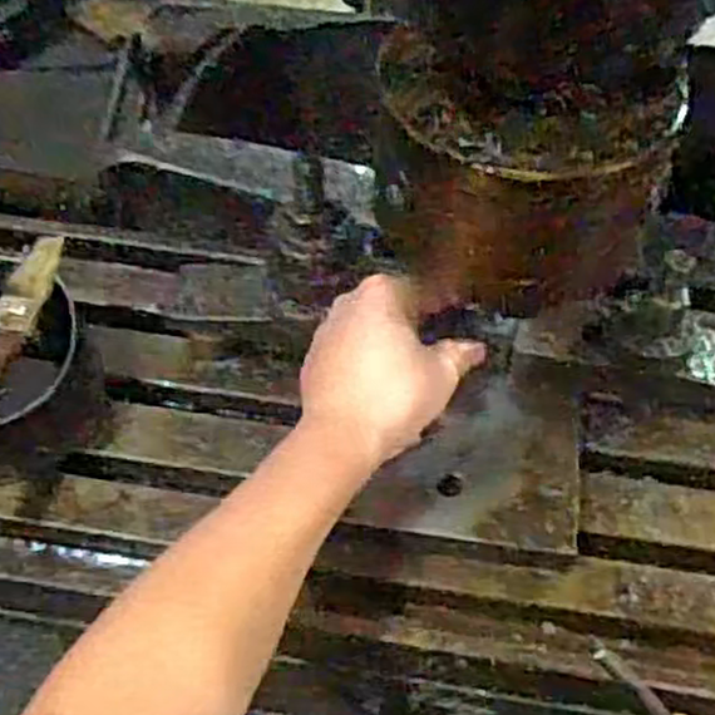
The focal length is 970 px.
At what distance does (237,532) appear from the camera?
358 millimetres

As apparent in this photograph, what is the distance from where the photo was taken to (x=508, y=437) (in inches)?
19.65

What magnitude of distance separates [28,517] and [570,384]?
29.0 cm

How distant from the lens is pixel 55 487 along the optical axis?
1.647ft

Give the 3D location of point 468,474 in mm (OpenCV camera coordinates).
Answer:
(57, 60, 490)

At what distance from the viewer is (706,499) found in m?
0.508

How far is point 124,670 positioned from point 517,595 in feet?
0.773

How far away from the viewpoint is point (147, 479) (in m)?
0.521

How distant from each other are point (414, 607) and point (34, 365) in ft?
0.748

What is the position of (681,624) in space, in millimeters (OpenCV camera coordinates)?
(161, 132, 469)

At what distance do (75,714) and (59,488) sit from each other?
237mm

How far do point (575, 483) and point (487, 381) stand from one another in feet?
0.231

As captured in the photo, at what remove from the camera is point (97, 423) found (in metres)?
0.529

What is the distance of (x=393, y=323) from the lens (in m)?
0.453

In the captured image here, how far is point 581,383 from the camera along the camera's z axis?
51.7 centimetres

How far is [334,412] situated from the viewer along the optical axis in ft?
1.396

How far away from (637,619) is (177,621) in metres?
0.253

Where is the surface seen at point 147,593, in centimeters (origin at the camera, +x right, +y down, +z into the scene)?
(-7.1, 8.0, 32.6)
